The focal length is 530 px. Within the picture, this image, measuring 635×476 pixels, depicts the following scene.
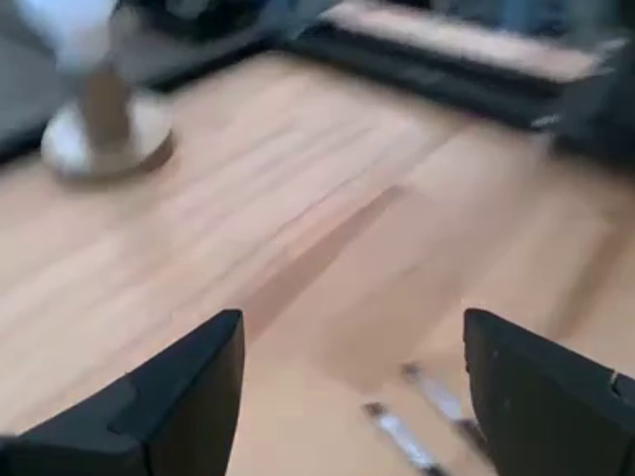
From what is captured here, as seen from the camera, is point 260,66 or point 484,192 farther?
point 260,66

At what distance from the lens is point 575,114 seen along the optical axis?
39.2 cm

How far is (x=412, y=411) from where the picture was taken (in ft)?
0.796

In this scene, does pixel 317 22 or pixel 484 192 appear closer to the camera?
pixel 484 192

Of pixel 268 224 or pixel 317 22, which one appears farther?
pixel 317 22

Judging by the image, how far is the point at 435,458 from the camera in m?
0.225

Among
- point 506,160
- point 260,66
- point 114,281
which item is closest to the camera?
point 114,281

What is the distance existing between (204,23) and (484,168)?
2735mm

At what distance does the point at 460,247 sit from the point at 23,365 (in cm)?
25.2

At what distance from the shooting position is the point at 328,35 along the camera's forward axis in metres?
0.559

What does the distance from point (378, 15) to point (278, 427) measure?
51.5 centimetres

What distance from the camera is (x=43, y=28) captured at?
1.087 ft

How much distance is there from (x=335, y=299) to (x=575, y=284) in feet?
0.441

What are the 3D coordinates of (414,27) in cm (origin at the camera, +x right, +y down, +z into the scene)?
(10.5, -22.9, 58.2)

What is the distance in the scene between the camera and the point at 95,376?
262mm

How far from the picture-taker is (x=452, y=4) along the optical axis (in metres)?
2.089

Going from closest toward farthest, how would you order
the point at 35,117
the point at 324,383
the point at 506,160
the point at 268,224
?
the point at 324,383, the point at 268,224, the point at 506,160, the point at 35,117

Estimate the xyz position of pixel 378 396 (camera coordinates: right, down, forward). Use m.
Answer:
(0.028, 0.074, 0.249)

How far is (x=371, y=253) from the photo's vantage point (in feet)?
1.064

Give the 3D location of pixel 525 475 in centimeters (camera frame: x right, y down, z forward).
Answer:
(3.2, 3.7, 8.3)

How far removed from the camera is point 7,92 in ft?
7.936

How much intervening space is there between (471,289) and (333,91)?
26.4 cm

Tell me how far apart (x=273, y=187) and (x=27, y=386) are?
0.198m
